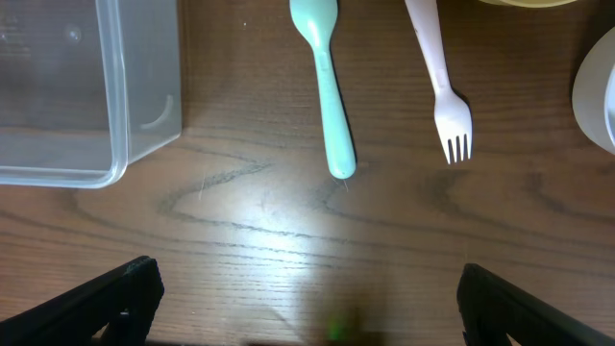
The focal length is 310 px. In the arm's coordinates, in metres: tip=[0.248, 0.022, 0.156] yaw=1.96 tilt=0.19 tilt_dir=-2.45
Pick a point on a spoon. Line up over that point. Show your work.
Spoon: pixel (342, 159)
Going straight down, the gripper lands at: (317, 164)
Gap right in the picture ≈ 0.020 m
Gap up in the picture ≈ 0.006 m
Picture right, in the arm's axes = (cos(yaw), sin(yaw)) = (cos(1.96), sin(1.96)) = (-0.379, 0.925)
Picture up, in the arm's axes = (-sin(yaw), cos(yaw)) = (-0.925, -0.379)
Move = gap right × picture right + gap up × picture up = 0.020 × (-0.379, 0.925) + 0.006 × (-0.925, -0.379) = (-0.013, 0.016) m
New position = tip + move = (0.248, 0.022) + (-0.013, 0.016) = (0.235, 0.038) m
Length of the move = √((-0.013)² + 0.016²) = 0.021 m
Lined up already (within 0.02 m)? 0.021 ≥ 0.02, so no
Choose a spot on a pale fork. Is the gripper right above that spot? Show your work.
Pale fork: pixel (454, 116)
Going straight down, the gripper lands at: (317, 164)
Gap right in the picture ≈ 0.101 m
Gap up in the picture ≈ 0.042 m
Picture right, in the arm's axes = (cos(yaw), sin(yaw)) = (cos(1.96), sin(1.96)) = (-0.379, 0.925)
Picture up, in the arm's axes = (-sin(yaw), cos(yaw)) = (-0.925, -0.379)
Move = gap right × picture right + gap up × picture up = 0.101 × (-0.379, 0.925) + 0.042 × (-0.925, -0.379) = (-0.077, 0.078) m
New position = tip + move = (0.248, 0.022) + (-0.077, 0.078) = (0.171, 0.100) m
Length of the move = √((-0.077)² + 0.078²) = 0.110 m
Lined up (within 0.02 m)? 0.110 ≥ 0.02, so no
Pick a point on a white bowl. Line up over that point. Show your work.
White bowl: pixel (594, 82)
Going straight down, the gripper lands at: (317, 164)
Gap right in the picture ≈ 0.177 m
Gap up in the picture ≈ 0.066 m
Picture right, in the arm's axes = (cos(yaw), sin(yaw)) = (cos(1.96), sin(1.96)) = (-0.379, 0.925)
Picture up, in the arm's axes = (-sin(yaw), cos(yaw)) = (-0.925, -0.379)
Move = gap right × picture right + gap up × picture up = 0.177 × (-0.379, 0.925) + 0.066 × (-0.925, -0.379) = (-0.128, 0.139) m
New position = tip + move = (0.248, 0.022) + (-0.128, 0.139) = (0.120, 0.161) m
Length of the move = √((-0.128)² + 0.139²) = 0.189 m
Lined up already (within 0.02 m)? 0.189 ≥ 0.02, so no
